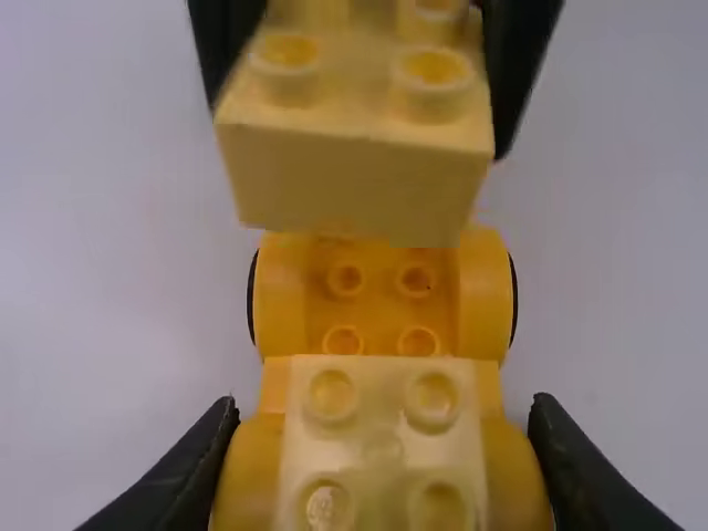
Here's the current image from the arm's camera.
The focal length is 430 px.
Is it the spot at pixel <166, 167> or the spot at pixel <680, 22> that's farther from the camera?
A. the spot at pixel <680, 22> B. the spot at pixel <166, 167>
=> A. the spot at pixel <680, 22>
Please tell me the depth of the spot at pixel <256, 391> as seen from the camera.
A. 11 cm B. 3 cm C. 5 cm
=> A. 11 cm
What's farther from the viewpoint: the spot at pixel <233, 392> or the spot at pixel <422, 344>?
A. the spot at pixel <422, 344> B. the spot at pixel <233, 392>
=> B. the spot at pixel <233, 392>
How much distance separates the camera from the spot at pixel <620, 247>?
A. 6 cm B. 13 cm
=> B. 13 cm
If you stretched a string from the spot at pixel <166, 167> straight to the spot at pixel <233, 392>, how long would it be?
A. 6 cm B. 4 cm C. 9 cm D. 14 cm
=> C. 9 cm
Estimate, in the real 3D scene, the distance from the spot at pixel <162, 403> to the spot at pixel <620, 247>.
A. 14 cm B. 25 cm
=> A. 14 cm
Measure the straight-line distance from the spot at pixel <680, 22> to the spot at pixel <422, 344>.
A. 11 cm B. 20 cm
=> B. 20 cm
